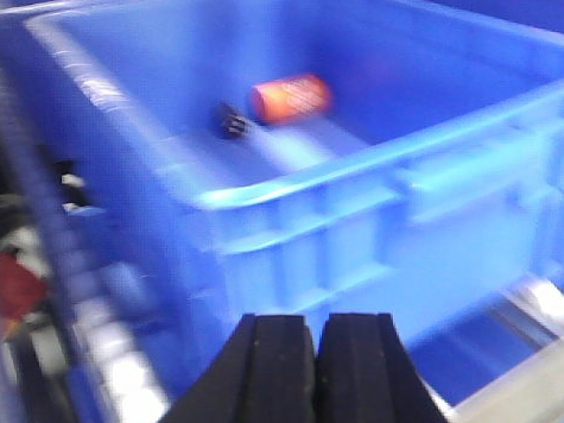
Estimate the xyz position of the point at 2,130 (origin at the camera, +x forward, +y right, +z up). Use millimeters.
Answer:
(671, -315, 92)

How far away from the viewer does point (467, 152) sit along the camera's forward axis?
31.8 centimetres

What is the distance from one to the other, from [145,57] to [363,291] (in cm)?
38.0

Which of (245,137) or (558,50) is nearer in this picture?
(558,50)

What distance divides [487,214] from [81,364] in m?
0.293

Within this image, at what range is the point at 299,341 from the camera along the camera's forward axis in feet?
0.336

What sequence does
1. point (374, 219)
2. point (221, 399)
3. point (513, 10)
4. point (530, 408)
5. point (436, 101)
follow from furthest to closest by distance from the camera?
point (513, 10), point (436, 101), point (530, 408), point (374, 219), point (221, 399)

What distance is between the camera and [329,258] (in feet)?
0.985

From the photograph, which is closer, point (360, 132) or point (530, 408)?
point (530, 408)

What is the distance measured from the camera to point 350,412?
0.275 ft

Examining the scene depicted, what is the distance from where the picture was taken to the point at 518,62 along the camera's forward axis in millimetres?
450

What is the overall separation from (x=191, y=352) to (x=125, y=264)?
0.137 meters

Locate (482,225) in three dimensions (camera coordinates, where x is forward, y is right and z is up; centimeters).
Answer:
(36.5, 12.7, -0.9)

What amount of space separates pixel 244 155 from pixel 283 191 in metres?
0.380

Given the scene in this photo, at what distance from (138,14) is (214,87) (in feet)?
0.385

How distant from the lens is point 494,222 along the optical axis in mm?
371

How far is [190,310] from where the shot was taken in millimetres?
341

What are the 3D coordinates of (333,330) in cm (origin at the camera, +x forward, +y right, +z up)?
(10.4, 0.9, -2.1)

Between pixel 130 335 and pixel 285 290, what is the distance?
0.532ft

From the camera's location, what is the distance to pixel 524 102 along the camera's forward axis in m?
0.329

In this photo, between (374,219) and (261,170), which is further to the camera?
(261,170)

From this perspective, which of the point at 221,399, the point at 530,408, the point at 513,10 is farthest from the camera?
the point at 513,10

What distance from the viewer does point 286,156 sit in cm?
62.6
